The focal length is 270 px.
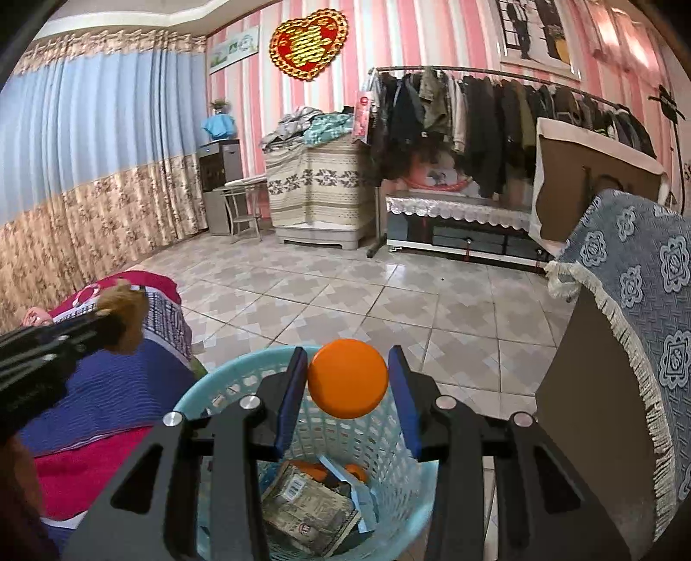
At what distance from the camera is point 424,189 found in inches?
76.60

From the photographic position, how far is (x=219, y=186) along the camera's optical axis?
96.86 inches

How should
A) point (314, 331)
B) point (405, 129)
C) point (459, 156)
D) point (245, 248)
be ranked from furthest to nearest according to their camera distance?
point (245, 248), point (459, 156), point (405, 129), point (314, 331)

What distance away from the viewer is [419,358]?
3.134ft

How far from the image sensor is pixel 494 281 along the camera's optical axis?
4.780 feet

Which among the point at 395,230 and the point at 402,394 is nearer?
the point at 402,394

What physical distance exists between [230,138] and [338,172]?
1566 millimetres

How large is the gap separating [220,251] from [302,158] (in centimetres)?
109.5

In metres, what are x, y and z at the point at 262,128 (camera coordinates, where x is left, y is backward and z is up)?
(0.850, -2.287, 1.575)

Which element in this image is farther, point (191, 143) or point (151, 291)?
point (191, 143)

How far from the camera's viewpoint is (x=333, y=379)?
0.10m

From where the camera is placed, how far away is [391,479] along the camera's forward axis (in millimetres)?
261

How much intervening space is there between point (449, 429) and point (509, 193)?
216.1 cm

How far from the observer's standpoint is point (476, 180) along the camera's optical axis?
141.9cm

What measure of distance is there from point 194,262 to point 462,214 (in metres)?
2.11

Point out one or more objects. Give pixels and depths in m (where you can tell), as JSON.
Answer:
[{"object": "round orange lid", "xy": [347, 377], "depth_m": 0.106}, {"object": "cloth-draped cabinet", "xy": [626, 323]}, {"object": "flattened carton", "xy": [307, 514]}, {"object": "wad", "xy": [134, 329], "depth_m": 0.135}]

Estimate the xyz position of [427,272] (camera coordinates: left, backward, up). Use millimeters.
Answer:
(-508, -1618, 72)

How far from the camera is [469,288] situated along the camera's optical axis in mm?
1409
